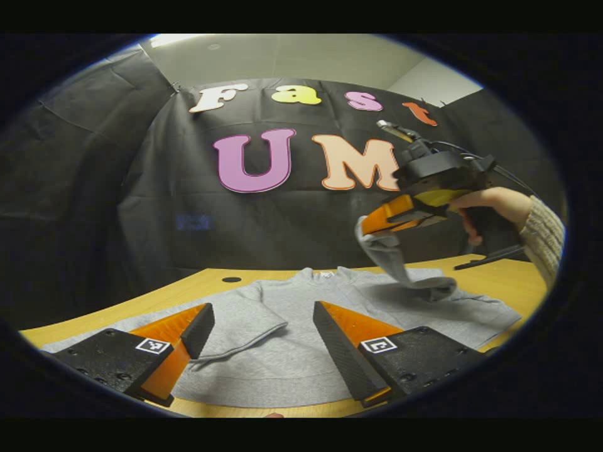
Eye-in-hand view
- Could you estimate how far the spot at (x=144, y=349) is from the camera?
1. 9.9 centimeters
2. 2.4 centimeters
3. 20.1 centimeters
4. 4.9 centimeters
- 4
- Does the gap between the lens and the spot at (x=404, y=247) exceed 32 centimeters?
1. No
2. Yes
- 2
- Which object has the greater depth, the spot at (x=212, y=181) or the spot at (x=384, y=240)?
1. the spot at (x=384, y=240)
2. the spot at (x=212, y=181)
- 2
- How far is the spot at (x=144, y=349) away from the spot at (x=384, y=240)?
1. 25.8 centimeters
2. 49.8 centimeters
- 1
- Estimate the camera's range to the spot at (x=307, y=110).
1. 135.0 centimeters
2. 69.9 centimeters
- 2
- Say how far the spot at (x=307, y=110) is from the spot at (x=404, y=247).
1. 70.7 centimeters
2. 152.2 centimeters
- 1
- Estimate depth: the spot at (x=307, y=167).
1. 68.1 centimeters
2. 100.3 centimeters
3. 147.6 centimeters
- 1
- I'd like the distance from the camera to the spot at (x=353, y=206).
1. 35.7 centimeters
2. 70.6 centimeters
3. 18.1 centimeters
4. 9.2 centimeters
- 2
